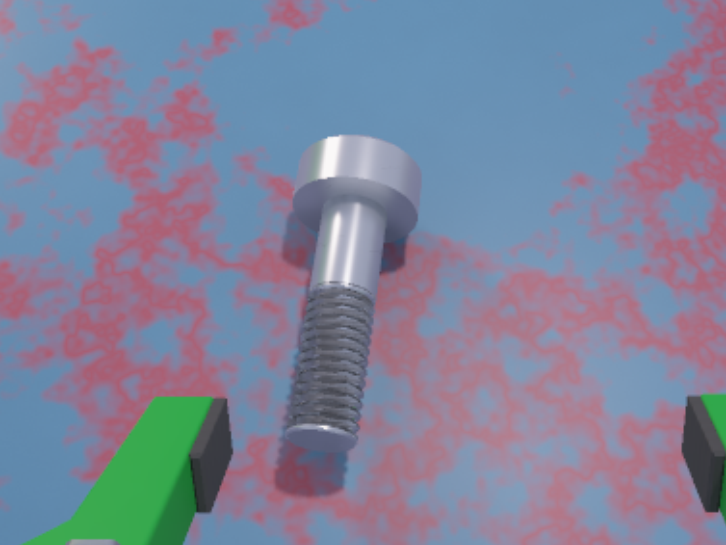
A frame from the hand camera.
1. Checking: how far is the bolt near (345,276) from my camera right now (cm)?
26.8 centimeters.
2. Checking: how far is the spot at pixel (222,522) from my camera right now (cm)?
26.4 centimeters.
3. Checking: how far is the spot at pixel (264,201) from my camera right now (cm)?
31.4 centimeters.
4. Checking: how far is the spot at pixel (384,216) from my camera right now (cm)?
28.5 centimeters.
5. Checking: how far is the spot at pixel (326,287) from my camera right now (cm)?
26.8 centimeters.
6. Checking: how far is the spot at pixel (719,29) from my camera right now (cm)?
35.2 centimeters.
